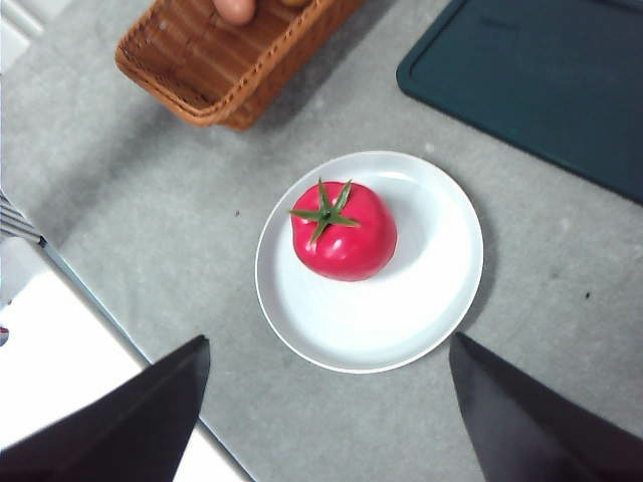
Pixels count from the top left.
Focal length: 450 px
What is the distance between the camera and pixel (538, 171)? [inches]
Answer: 14.0
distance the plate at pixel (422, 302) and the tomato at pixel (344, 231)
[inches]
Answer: 3.3
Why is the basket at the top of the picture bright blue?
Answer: The basket isn't blue; it's brown.
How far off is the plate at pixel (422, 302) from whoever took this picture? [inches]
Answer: 13.6
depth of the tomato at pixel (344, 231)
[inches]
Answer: 12.8
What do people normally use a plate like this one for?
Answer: A plate is normally used for serving or holding food.
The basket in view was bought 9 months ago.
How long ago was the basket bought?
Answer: The basket was bought 9 months ago.
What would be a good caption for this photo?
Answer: A red tomato sits on a white plate on a grey surface, with a brown basket and a dark board nearby.
